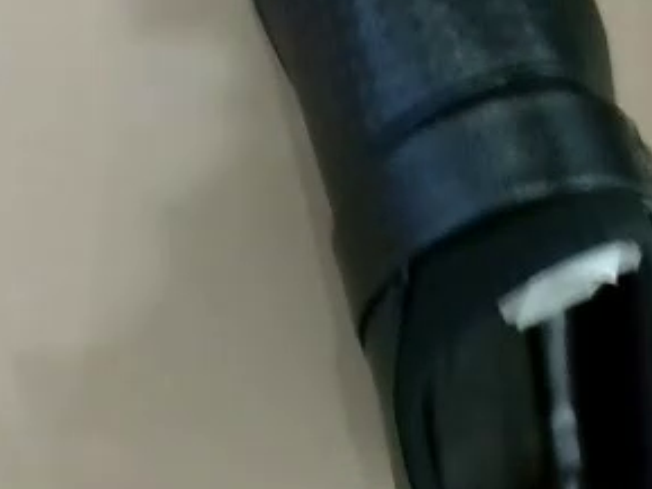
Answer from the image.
1. Depth estimate for the spot at pixel column 377, row 10, please. Give it in cm. No need to be exact.
That's 17 centimetres.
2. Can you tell me which is farther away, the spot at pixel column 373, row 43 or the spot at pixel column 136, row 208?
The spot at pixel column 136, row 208 is more distant.
3. From the camera, how far is the spot at pixel column 226, row 267 (cm)? No need to be exact.
24 centimetres, roughly.
4. I want to know how far the spot at pixel column 524, row 136 is from the camera. Give it in cm. No need to be exact.
Its depth is about 15 centimetres.
5. I'm trying to tell which is farther from the camera, the spot at pixel column 585, row 70 or the spot at pixel column 80, row 375.
The spot at pixel column 80, row 375 is further away.
